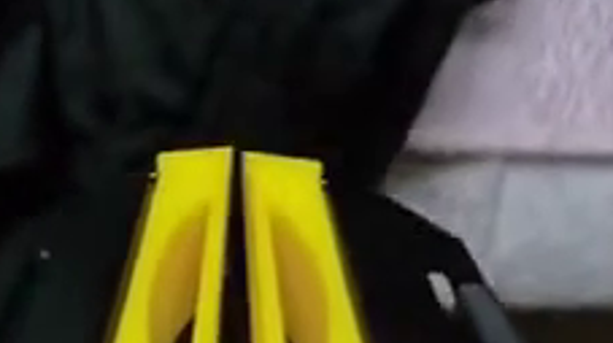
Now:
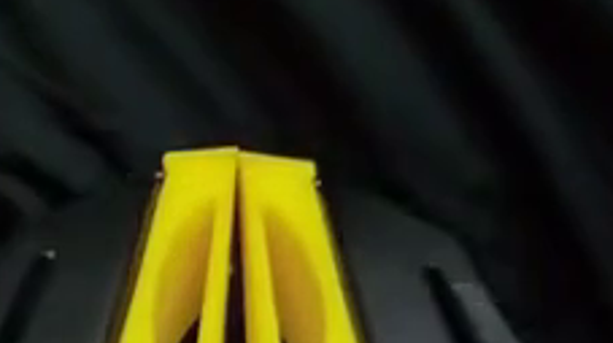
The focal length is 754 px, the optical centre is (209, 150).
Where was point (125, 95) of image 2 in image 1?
out of view
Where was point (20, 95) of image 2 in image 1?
out of view
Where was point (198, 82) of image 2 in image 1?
out of view
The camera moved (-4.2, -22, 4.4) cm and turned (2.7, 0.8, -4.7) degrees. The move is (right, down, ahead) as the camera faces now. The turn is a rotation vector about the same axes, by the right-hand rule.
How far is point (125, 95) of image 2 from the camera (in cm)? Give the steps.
In image 1: out of view, so can't triangulate
Depth by eye ≈ 19.7 cm
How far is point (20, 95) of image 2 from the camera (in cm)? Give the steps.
In image 1: out of view, so can't triangulate
Depth by eye ≈ 19.9 cm
